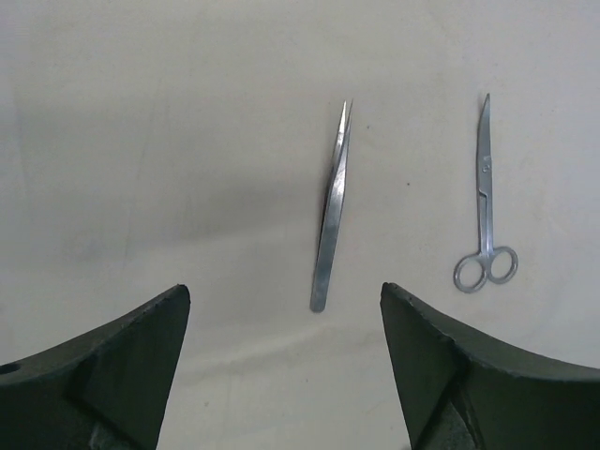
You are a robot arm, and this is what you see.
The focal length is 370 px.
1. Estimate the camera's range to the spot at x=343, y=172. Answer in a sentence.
From the lens, the spot at x=343, y=172 is about 0.220 meters away.
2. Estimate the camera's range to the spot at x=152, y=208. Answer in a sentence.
From the lens, the spot at x=152, y=208 is about 0.197 meters away.
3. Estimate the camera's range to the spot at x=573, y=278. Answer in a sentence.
From the lens, the spot at x=573, y=278 is about 0.289 meters away.
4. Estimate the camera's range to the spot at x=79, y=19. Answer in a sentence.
From the lens, the spot at x=79, y=19 is about 0.171 meters away.
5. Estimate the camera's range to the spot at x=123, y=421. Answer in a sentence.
From the lens, the spot at x=123, y=421 is about 0.090 meters away.
